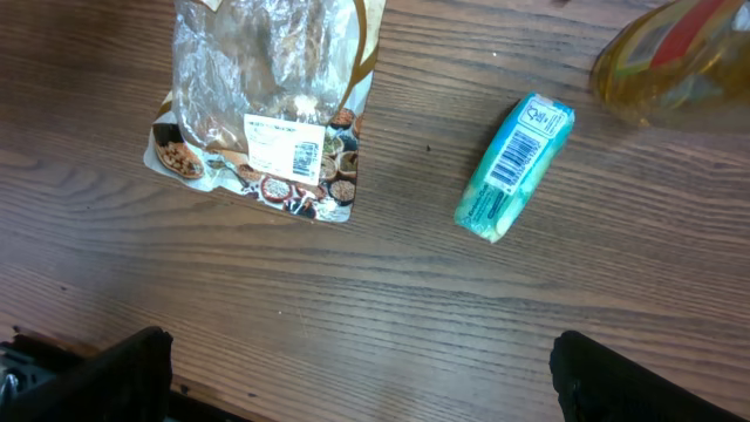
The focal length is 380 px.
Image-frame vertical shift to point the jaws at the yellow bottle	up
lateral and vertical end effector move to the brown PanTree snack pouch	7.3 centimeters to the left; 1.9 centimeters up
the yellow bottle lateral side relative to the gripper	right
